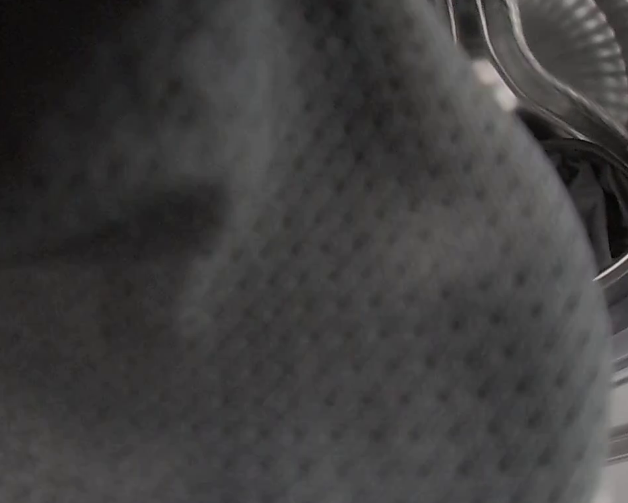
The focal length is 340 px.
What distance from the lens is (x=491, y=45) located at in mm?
339

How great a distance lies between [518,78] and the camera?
1.124 feet

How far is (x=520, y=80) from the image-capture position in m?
0.34

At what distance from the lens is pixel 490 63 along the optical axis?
13.72 inches
